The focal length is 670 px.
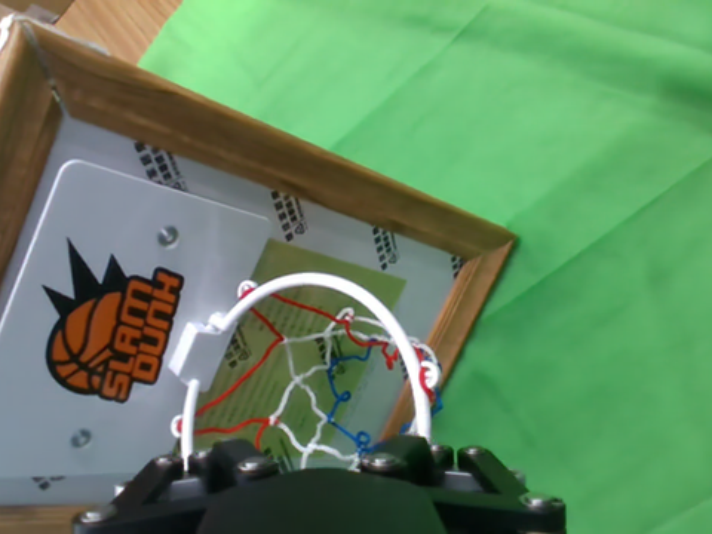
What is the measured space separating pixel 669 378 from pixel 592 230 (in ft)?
0.367

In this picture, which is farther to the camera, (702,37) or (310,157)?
(702,37)

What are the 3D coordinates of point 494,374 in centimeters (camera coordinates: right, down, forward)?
(10.2, 7.9, 50.0)

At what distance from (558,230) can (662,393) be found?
130 mm

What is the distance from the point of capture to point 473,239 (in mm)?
467

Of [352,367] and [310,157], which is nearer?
[310,157]

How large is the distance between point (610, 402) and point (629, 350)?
3.9 cm

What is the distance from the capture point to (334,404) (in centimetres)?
43.9

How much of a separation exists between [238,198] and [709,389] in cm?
33.5

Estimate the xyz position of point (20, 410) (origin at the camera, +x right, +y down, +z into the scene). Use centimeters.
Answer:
(-16.1, 6.8, 31.7)

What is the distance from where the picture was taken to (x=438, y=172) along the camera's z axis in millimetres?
513

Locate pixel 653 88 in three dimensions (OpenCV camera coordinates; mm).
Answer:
(202, -122, 465)

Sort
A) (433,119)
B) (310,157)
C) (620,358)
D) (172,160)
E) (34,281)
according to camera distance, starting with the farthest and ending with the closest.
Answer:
(433,119) > (620,358) > (310,157) > (172,160) > (34,281)

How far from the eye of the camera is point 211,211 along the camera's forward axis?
0.337 meters

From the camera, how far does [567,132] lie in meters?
0.483

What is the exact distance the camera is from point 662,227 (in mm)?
464

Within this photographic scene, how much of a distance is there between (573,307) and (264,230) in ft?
0.791

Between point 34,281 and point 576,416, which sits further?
point 576,416

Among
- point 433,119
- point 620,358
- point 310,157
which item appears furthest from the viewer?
point 433,119

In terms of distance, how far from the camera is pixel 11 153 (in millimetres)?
271

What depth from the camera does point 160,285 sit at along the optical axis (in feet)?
1.099

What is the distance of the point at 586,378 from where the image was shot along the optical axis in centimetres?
48.0

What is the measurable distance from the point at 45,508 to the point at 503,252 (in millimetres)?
332
